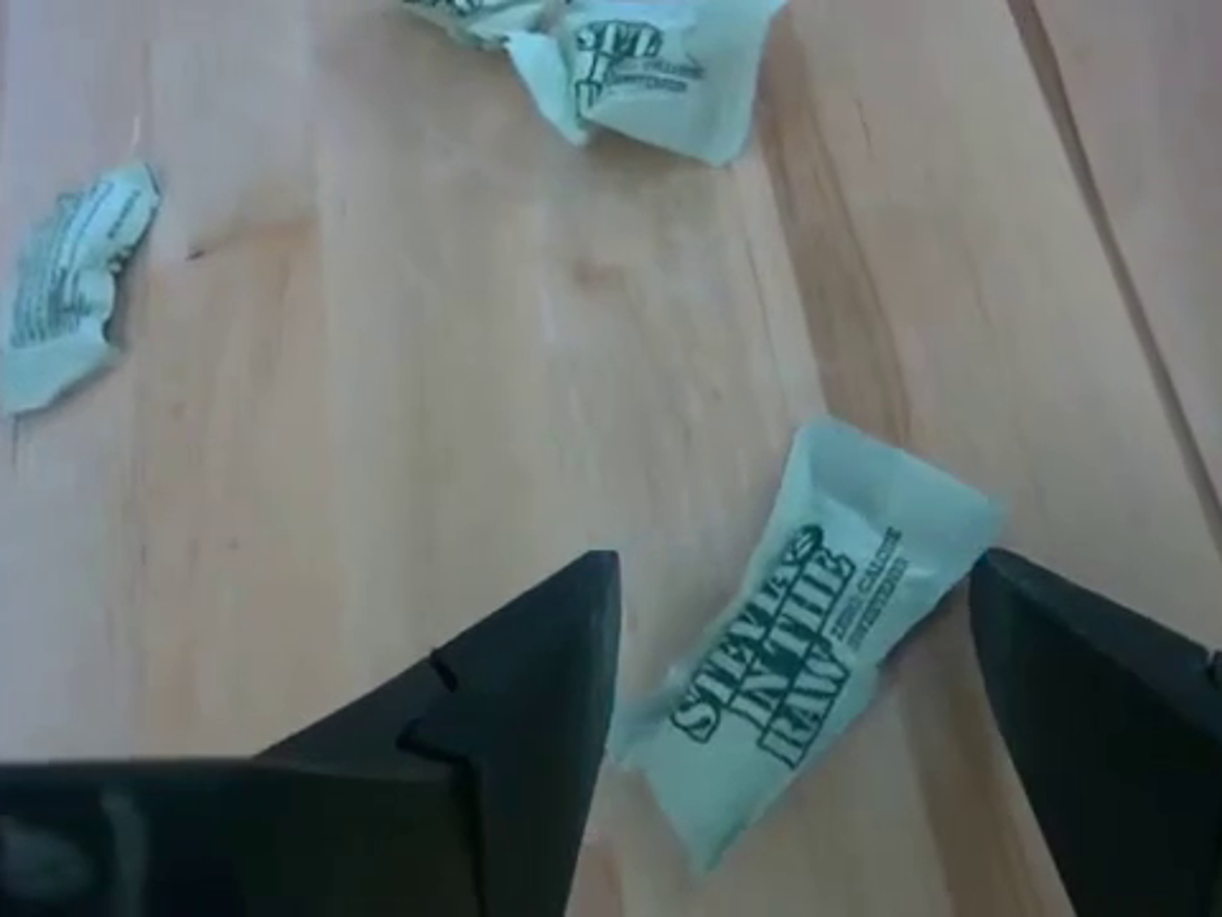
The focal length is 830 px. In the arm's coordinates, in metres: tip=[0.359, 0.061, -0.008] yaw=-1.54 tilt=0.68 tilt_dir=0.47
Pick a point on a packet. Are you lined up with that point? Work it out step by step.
Packet: at (879, 531)
Spot straight below the gripper: (817, 596)
Error right in the image ≈ 0.008 m
Error up in the image ≈ 0.009 m
Image right, in the arm's axes = (cos(yaw), sin(yaw)) = (cos(-1.54), sin(-1.54)) = (0.031, -1.000)
Image up, in the arm's axes = (-sin(yaw), cos(yaw)) = (1.000, 0.031)
Move = error right × image right + error up × image up = 0.008 × (0.031, -1.000) + 0.009 × (1.000, 0.031) = (0.009, -0.008) m
New position = tip + move = (0.359, 0.061) + (0.009, -0.008) = (0.368, 0.053) m
Distance to move = √(0.009² + (-0.008)²) = 0.012 m
Lined up (within 0.02 m)? 0.012 < 0.02, so yes
